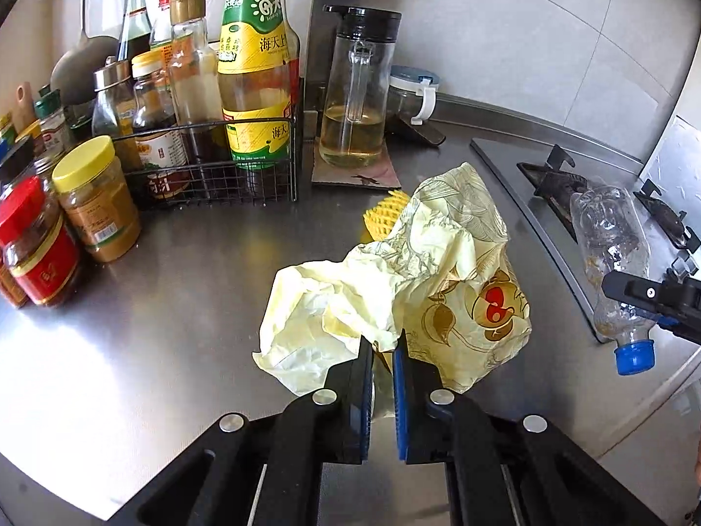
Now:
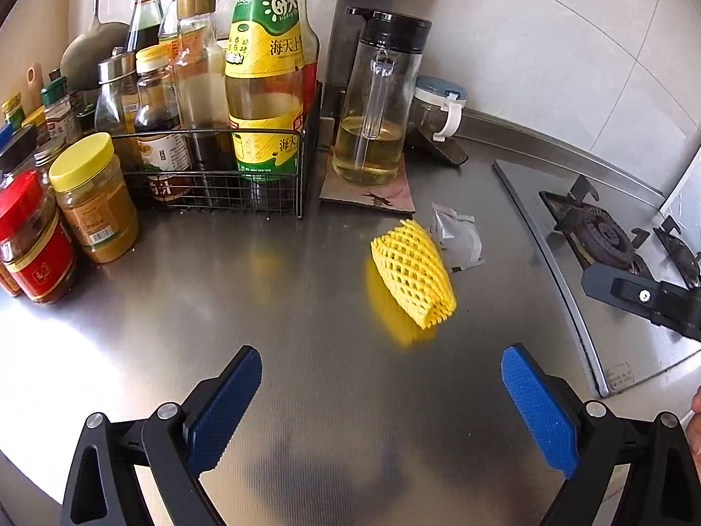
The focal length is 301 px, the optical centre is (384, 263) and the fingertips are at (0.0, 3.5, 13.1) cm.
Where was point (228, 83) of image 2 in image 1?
[221, 80]
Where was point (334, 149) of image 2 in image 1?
[320, 138]
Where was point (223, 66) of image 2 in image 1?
[215, 66]
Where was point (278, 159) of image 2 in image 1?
[272, 146]
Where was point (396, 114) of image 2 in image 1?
[375, 100]
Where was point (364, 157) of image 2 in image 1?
[349, 142]
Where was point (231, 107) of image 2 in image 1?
[225, 103]
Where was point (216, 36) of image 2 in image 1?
[207, 39]
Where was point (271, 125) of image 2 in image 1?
[264, 115]
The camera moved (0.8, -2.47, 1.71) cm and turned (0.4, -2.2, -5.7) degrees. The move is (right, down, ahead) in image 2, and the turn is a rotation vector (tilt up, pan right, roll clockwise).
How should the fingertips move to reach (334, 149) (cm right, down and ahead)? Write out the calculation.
Match in image 1: (320, 138)
Lens distortion: too large to triangulate
Depth ≈ 33.2 cm
Right of the camera ≈ -5.8 cm
Down from the camera ≈ -13.4 cm
Offset = (right, down, depth) - fingertips = (-5.8, -13.4, 33.2) - (0.0, 3.5, 13.1) = (-5.8, -16.9, 20.1) cm
If I closed now, would that point be between the fingertips? no
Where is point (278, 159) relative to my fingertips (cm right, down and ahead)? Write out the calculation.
Match in image 1: (272, 146)
Lens distortion: too large to triangulate
Depth ≈ 24.1 cm
Right of the camera ≈ -9.2 cm
Down from the camera ≈ -9.1 cm
Offset = (right, down, depth) - fingertips = (-9.2, -9.1, 24.1) - (0.0, 3.5, 13.1) = (-9.2, -12.6, 11.0) cm
If I closed now, would that point be between the fingertips? no
